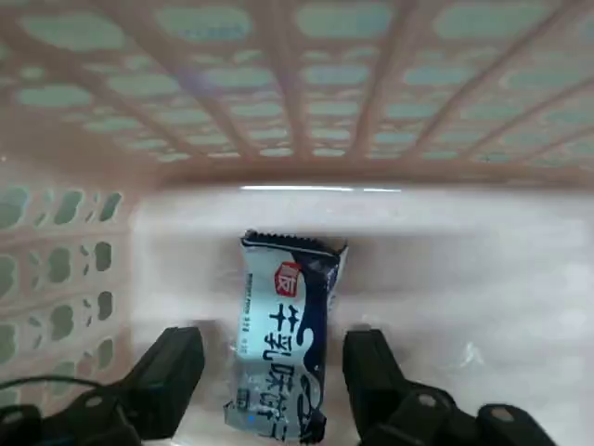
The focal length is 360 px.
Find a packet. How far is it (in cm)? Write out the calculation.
Pixel: (293, 271)
Edge pixels: (239, 332), (325, 343)
Size in the image = √((325 − 239)² + (343 − 332)²) = 87 px
Real size ≈ 3.8 cm
Depth = focal length × real size / size in the image = 360 × 3.8 / 87 = 15.7 cm
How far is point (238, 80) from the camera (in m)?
0.080
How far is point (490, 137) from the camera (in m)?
0.116
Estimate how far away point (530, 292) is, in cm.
16.9
